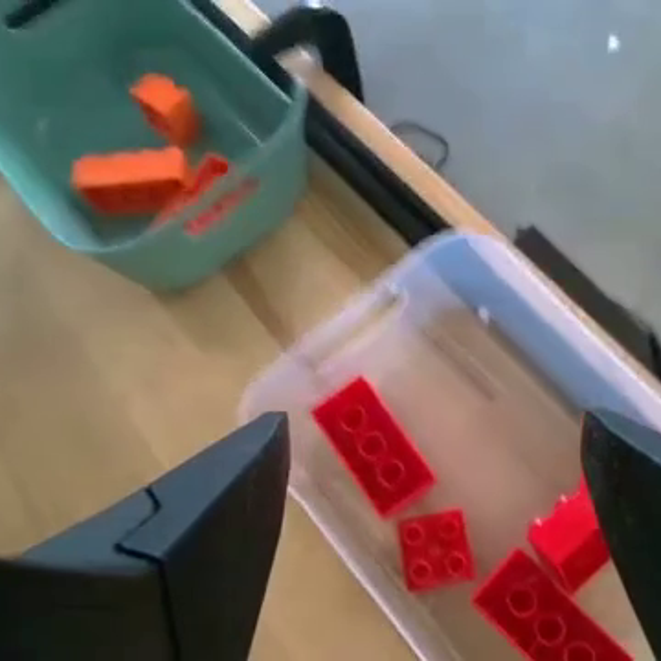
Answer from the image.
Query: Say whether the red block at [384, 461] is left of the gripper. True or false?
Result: true
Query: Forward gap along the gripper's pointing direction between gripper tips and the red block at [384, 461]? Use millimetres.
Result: Roughly 147 millimetres.
